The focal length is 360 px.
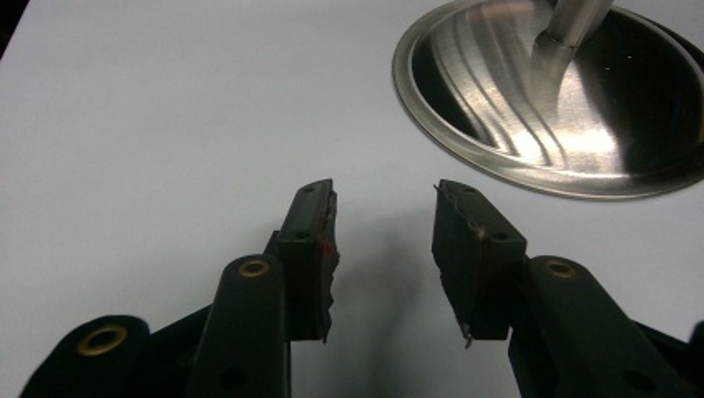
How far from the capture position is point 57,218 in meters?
0.136

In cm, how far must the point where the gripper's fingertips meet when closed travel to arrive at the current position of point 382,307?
3.1

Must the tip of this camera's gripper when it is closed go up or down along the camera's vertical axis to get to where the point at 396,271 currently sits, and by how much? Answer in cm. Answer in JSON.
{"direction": "down", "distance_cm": 2.1}

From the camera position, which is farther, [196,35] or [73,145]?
[196,35]

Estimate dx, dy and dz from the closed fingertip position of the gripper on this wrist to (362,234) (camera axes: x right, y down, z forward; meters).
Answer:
(-0.006, 0.010, 0.015)

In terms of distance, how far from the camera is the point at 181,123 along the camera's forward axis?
16.3 cm

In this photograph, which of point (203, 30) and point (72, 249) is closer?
point (72, 249)

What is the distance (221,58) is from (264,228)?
11.1 centimetres

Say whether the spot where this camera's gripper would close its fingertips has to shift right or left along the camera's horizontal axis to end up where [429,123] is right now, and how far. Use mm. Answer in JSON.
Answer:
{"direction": "right", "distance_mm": 23}

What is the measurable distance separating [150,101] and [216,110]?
0.035 m

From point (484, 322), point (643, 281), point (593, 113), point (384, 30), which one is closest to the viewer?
point (484, 322)

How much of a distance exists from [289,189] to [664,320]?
0.127 meters

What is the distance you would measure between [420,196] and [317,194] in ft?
0.192

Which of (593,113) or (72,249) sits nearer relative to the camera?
(72,249)

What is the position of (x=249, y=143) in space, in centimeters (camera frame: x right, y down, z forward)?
(-4.4, -2.4, 15.4)

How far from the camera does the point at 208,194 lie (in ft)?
0.458

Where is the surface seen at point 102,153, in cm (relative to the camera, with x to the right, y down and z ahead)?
(-10.8, -2.0, 15.5)

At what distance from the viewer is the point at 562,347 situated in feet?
0.160

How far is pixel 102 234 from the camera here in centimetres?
13.1

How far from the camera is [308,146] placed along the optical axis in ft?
0.498

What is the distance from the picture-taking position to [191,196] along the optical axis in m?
0.139

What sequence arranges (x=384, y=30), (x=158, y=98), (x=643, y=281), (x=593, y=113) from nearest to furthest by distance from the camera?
(x=643, y=281) < (x=593, y=113) < (x=158, y=98) < (x=384, y=30)

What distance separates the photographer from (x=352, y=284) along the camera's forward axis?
116mm

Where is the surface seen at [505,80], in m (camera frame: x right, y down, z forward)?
(0.070, -0.055, 0.164)

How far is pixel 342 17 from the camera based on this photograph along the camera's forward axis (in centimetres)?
20.9

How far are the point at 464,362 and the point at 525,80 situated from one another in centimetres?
12.7
